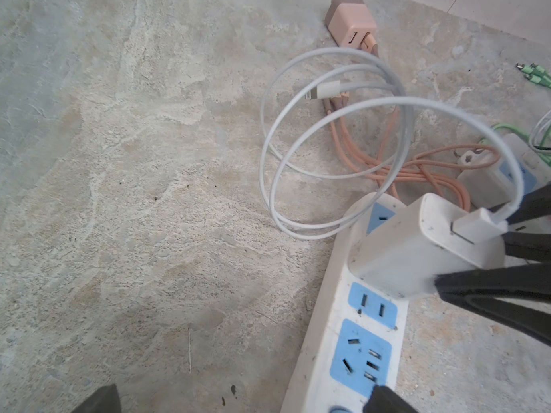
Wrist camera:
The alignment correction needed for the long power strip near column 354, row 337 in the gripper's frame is 0.068 m to the right and 0.031 m down.
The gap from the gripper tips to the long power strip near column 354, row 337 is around 0.094 m.
